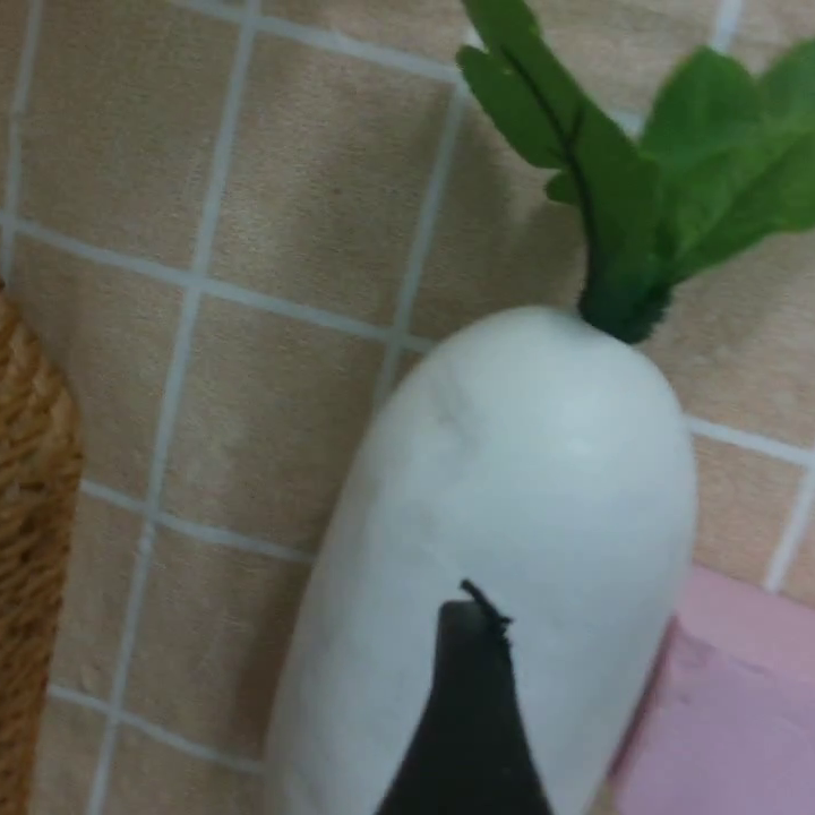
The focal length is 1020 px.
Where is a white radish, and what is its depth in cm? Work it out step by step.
Pixel: (509, 508)
Edges: (327, 529), (655, 650)
Apparent span = √((655 − 327)² + (650 − 529)²) = 350 px
Physical span ≈ 5.2 cm
Depth = focal length × physical span ÷ apparent span = 1020 × 5.2 ÷ 350 = 15.2 cm
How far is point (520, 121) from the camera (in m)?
0.158
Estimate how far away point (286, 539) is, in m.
0.201
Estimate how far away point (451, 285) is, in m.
0.184
